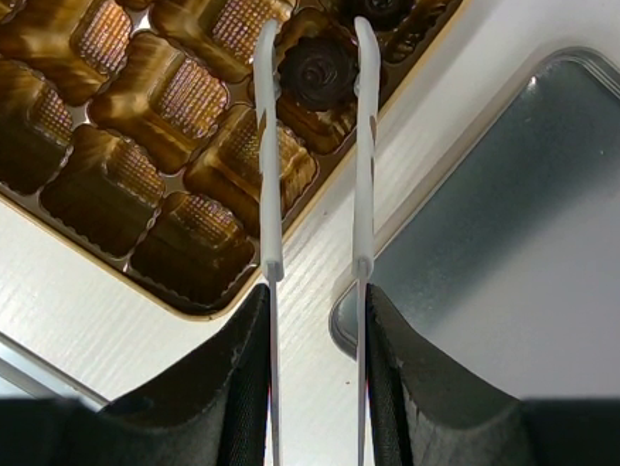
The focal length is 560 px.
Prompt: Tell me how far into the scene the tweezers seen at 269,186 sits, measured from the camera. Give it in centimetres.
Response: The tweezers seen at 269,186 sits about 15.5 cm away.

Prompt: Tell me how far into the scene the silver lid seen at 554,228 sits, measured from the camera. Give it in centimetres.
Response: The silver lid seen at 554,228 sits about 27.4 cm away.

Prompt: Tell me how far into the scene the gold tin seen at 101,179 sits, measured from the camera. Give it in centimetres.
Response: The gold tin seen at 101,179 sits about 23.4 cm away.

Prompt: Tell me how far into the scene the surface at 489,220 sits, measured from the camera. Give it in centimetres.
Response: The surface at 489,220 sits about 27.4 cm away.

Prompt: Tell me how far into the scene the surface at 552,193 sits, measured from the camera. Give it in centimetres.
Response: The surface at 552,193 sits about 26.8 cm away.

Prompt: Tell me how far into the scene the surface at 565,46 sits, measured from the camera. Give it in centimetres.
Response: The surface at 565,46 sits about 24.6 cm away.

